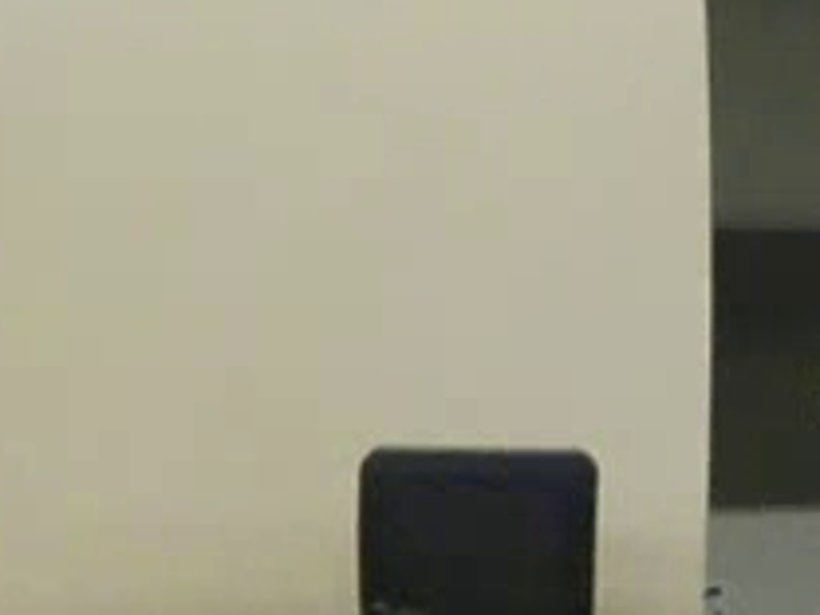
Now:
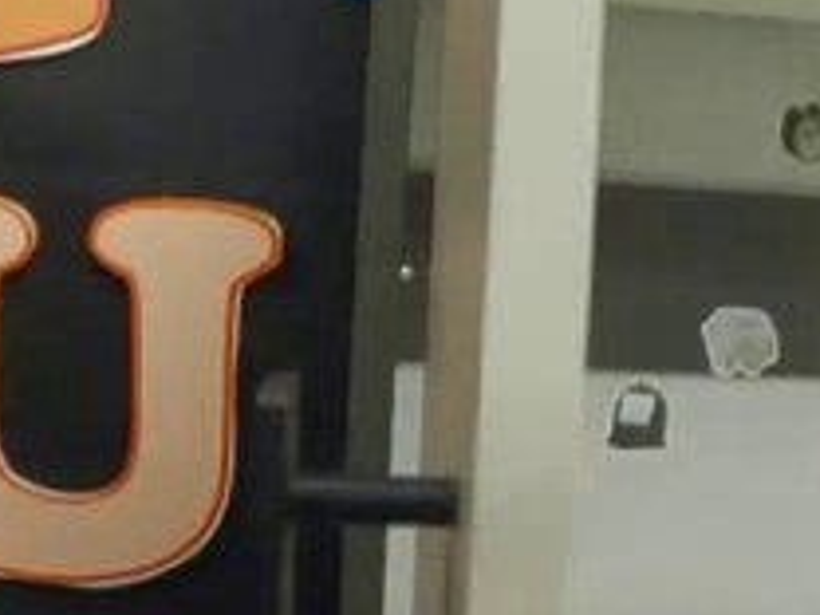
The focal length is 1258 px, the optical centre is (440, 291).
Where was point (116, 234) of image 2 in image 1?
out of view
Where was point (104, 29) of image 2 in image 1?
out of view
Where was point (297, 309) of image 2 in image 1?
out of view
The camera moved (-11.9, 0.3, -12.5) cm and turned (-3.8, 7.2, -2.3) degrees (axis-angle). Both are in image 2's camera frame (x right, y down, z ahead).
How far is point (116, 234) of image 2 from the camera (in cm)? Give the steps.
Same point in image 1: out of view, so can't triangulate
Depth: about 40.7 cm
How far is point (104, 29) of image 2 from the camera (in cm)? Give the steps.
Same point in image 1: out of view, so can't triangulate
Depth: about 40.5 cm
